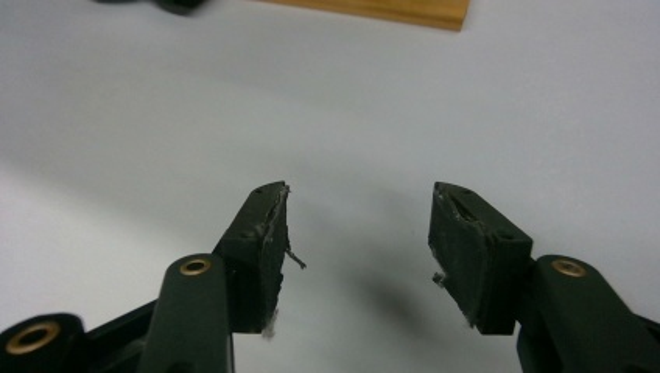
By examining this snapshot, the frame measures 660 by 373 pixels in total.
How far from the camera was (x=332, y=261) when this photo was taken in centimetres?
14.3

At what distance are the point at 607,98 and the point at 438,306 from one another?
0.138 meters

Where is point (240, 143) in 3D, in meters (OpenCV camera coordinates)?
(-0.047, -0.022, 0.178)

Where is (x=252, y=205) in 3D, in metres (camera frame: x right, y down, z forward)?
(-0.020, 0.005, 0.087)

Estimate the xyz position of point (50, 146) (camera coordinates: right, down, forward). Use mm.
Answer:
(-160, -23, 193)

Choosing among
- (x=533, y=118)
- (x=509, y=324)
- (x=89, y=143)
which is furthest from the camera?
(x=89, y=143)

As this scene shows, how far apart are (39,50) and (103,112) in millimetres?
95

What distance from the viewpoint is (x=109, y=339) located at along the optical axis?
6.1cm

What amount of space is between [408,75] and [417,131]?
0.039 meters

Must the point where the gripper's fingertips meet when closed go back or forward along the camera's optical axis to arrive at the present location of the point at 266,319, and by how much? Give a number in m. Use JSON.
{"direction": "back", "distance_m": 0.036}

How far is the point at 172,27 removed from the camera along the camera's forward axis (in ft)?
0.766

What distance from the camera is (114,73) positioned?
217 millimetres

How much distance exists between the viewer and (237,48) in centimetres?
21.5

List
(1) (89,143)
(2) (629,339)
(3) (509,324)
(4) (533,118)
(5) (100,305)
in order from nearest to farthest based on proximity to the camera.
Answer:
(2) (629,339) < (3) (509,324) < (5) (100,305) < (4) (533,118) < (1) (89,143)

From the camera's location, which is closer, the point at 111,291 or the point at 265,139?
the point at 111,291

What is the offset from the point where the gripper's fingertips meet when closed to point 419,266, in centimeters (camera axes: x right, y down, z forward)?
(2.8, 2.6, 2.6)

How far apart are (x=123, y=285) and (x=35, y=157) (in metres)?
0.106

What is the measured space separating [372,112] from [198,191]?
0.098 metres

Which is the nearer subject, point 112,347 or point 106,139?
point 112,347

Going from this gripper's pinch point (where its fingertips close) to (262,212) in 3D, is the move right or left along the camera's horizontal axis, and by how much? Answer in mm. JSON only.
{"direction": "left", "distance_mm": 25}

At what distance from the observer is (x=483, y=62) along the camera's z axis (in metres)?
0.187

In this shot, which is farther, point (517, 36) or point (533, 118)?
point (517, 36)

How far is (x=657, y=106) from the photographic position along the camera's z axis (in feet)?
0.533

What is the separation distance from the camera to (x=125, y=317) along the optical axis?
0.065 m

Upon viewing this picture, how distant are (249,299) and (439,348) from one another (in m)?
0.084

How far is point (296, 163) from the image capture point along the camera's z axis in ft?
0.553

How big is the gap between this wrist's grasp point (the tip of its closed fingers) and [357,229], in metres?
0.039
